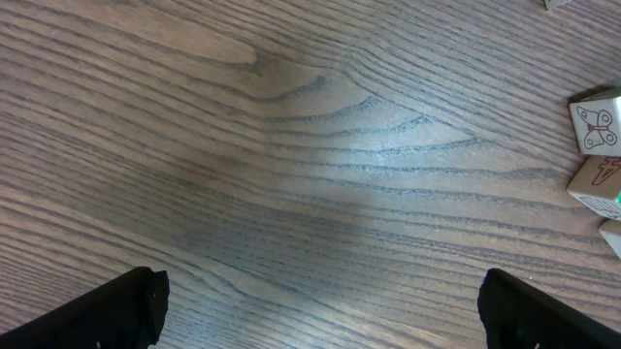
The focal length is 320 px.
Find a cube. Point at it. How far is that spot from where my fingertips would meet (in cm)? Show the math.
Where the fingertips would meet: at (308, 287), depth ≈ 9.5 cm
Cube: at (596, 111), depth ≈ 16.2 cm
Ahead = object depth − fingertip depth = 16.2 − 9.5 = 6.7 cm
Right of the fingertips ≈ 14.9 cm
Down from the fingertips ≈ -6.7 cm
Straight-line distance = √(ahead² + right² + down²) = √(6.7² + 14.9² + (-6.7)²) = 17.7 cm
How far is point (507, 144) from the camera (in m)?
0.18
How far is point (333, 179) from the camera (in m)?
0.18
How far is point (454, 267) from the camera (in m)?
0.19
